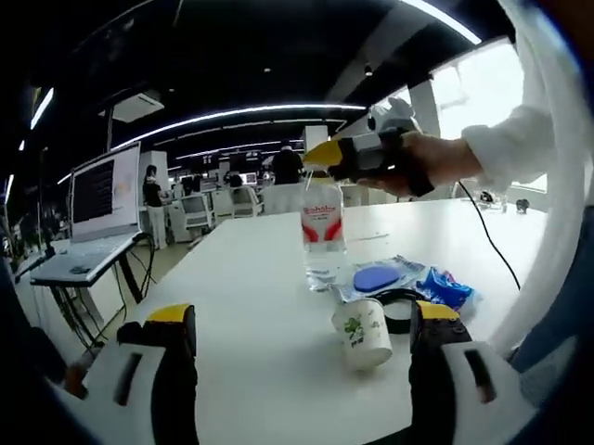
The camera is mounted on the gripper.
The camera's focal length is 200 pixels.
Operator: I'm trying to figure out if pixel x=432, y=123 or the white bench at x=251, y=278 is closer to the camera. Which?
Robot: The white bench at x=251, y=278.
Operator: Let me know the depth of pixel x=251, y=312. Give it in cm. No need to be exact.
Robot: 32 centimeters.
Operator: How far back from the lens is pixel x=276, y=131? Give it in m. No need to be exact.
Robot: 5.57 meters.
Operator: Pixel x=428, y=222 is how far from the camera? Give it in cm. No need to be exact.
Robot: 77 centimeters.
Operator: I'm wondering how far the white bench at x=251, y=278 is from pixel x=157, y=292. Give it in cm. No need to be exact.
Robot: 26 centimeters.
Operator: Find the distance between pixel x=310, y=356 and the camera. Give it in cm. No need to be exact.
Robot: 22 centimeters.
